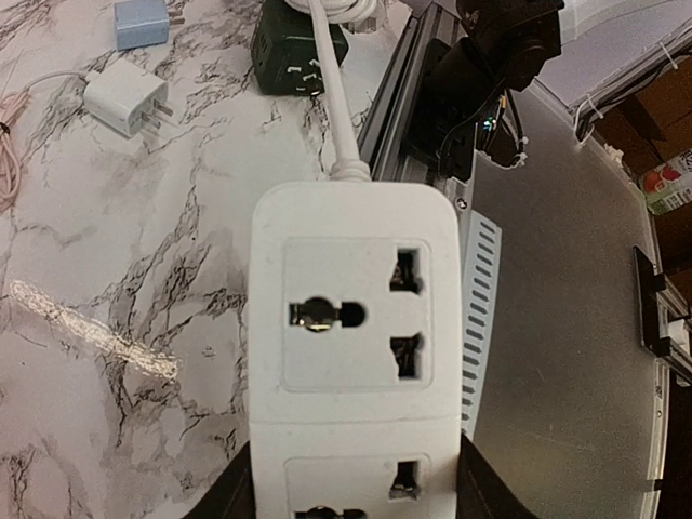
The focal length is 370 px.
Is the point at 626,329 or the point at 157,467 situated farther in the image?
the point at 626,329

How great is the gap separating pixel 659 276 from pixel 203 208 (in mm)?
638

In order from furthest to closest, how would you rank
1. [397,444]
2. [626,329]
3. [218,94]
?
[626,329]
[218,94]
[397,444]

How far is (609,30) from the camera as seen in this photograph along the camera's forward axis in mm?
352

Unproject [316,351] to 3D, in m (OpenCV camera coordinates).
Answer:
(-0.008, 0.018, 0.076)

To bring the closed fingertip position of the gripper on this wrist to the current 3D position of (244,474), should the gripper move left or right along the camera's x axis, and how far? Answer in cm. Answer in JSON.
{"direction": "left", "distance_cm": 2.6}

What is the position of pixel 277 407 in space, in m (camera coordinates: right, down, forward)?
(-0.016, 0.030, 0.073)

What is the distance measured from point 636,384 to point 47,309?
59.5 cm

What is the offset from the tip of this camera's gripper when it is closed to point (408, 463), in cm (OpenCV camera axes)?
(1.2, -0.8, -1.7)

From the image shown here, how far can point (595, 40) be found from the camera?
37.4 cm

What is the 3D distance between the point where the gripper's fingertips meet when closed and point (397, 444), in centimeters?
2.5

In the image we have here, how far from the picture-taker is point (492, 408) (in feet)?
0.833

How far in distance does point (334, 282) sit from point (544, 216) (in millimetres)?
351

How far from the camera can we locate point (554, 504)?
0.832ft

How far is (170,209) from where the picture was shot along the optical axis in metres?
0.200

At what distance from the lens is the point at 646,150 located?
1.527 m

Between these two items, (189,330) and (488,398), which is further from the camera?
(488,398)

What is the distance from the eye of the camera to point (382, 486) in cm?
7.3

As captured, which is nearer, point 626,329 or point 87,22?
point 87,22

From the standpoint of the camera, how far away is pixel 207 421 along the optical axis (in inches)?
6.88

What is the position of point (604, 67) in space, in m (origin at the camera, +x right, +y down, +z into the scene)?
(0.381, -0.301, 0.405)

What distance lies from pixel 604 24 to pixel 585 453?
54.3 cm

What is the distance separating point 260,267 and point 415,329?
0.036 meters

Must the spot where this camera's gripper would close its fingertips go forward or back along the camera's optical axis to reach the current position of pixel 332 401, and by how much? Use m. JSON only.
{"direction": "back", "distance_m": 0.018}

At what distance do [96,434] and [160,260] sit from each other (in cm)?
10.5

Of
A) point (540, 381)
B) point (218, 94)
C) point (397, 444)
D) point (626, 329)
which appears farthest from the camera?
point (626, 329)

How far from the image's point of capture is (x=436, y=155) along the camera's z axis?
0.972 ft
